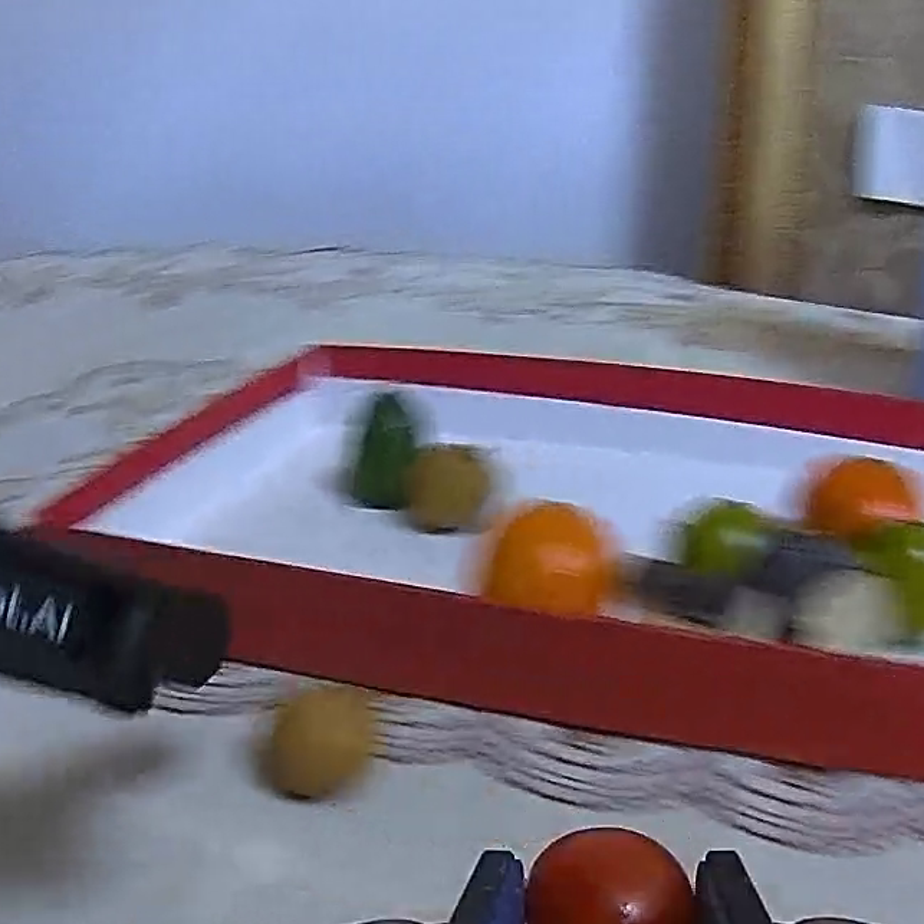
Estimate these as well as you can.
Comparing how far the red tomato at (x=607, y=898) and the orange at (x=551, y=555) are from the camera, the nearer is the red tomato.
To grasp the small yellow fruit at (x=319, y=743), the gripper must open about 25 mm.
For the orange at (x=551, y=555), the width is 31 mm.
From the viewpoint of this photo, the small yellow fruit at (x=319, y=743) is 222 mm away.
